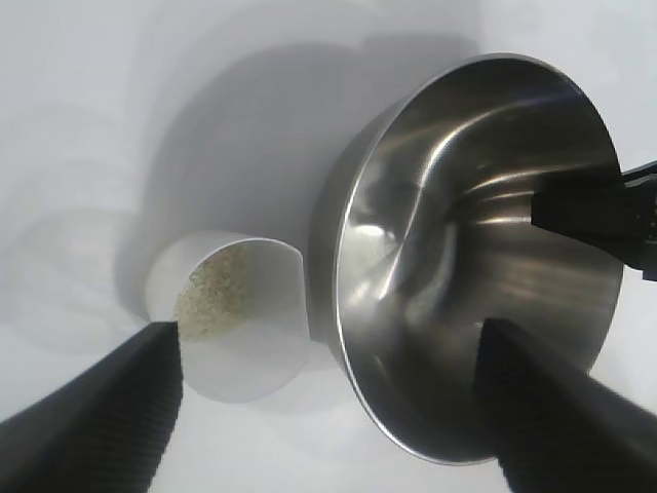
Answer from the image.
Q: Relative to the camera, is the spot at (x=150, y=23) nearer than the spot at (x=570, y=455)? (Y/N)
A: N.
Q: Can you tell if the spot at (x=591, y=282) is closer to the camera than the spot at (x=488, y=258)? (Y/N)
A: Y.
Q: So is the spot at (x=175, y=237) further from the camera than 50 centimetres, would you say? (Y/N)
A: N.
